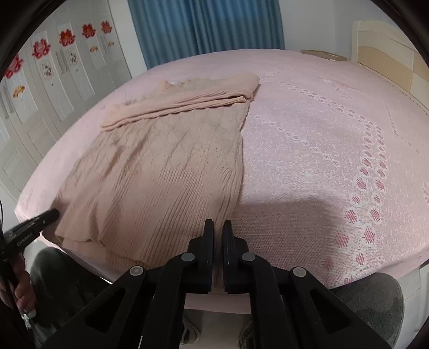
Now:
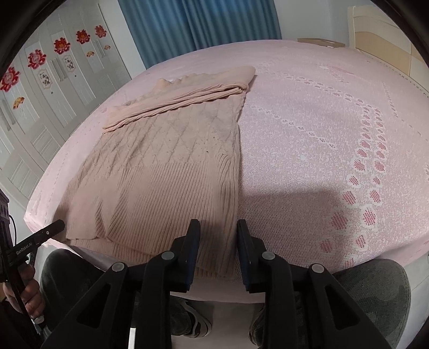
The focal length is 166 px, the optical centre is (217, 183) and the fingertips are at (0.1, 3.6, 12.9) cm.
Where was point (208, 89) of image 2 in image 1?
[212, 95]
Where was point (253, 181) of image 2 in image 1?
[257, 195]
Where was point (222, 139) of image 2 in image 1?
[224, 151]
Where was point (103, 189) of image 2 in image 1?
[99, 190]
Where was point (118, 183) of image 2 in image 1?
[114, 185]
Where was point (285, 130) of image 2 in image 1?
[289, 144]
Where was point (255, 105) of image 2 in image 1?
[260, 115]
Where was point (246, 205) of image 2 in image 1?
[250, 219]
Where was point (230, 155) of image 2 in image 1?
[232, 167]
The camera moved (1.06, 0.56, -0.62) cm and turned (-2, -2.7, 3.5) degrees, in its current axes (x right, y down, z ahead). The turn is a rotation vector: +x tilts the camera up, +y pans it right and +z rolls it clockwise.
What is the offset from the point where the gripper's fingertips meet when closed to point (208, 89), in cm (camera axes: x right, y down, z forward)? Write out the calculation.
In image 1: (212, 95)
Lens distortion: too large to triangulate
Depth by eye ~ 28.4 cm
Right of the camera ~ -1.7 cm
Down from the camera ~ -18.2 cm
Offset = (right, down, depth) - fingertips = (-1.7, -18.2, 28.4) - (0.1, 3.6, 12.9) = (-1.8, -21.8, 15.5) cm
Would closing now pinch that exact spot? no
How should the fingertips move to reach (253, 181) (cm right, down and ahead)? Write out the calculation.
In image 1: (257, 195)
Lens distortion: small
With the camera's turn undone = (257, 195) rotated by (2, 2.7, -3.5) degrees = (266, 187)
Parallax in x = 266 - 253 = 13 px
Pixels from centre = 266 - 217 = 49 px
Depth = (focal length * move right - pixels from centre * move ahead) / parallax = (166 * 1.06 - 49 * (-0.62)) / 13 = (175.96 - (-30.38)) / 13 = 206.34 / 13 = 15.9 cm
Right of the camera = (x - centre x) * depth / focal length = (253 - 217) * 15.9 / 166 = 3.4 cm
Down from the camera = (y - centre y) * depth / focal length = (181 - 183) * 15.9 / 166 = -0.2 cm
Offset = (right, down, depth) - fingertips = (3.4, -0.2, 15.9) - (0.1, 3.6, 12.9) = (3.3, -3.8, 3.0) cm
Would closing now pinch that exact spot? no
